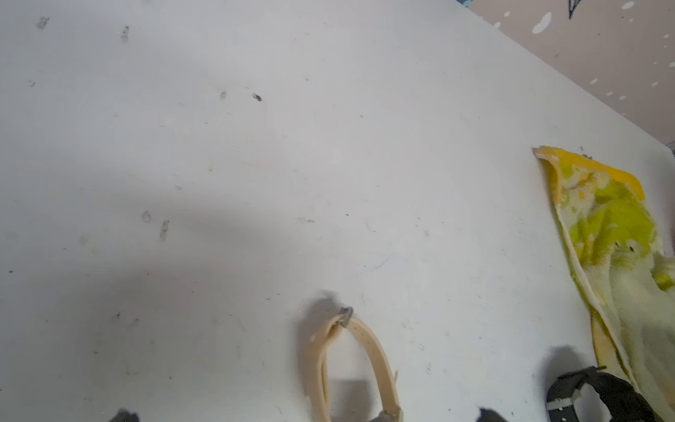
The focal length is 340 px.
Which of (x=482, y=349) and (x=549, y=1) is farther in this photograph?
(x=549, y=1)

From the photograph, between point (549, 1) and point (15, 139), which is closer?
point (15, 139)

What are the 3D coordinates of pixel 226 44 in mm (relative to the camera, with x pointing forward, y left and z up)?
(240, 78, 108)

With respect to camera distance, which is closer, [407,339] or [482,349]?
[407,339]

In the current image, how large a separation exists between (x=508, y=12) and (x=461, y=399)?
1.609ft

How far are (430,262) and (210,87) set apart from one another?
194mm

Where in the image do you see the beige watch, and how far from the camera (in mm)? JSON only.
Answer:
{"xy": [359, 410], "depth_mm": 193}

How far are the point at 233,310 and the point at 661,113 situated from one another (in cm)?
83.5

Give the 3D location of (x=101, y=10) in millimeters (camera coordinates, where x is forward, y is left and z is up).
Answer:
(198, 141, 111)

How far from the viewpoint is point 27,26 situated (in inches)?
6.76

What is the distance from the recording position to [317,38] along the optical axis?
0.293m

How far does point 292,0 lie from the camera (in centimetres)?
29.4

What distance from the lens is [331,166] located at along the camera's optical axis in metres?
0.249

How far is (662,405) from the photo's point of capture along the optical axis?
32.8cm

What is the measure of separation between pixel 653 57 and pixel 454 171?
1.610ft

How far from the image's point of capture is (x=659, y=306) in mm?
395

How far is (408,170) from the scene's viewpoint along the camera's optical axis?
0.293 m

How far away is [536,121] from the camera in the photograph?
0.458 m
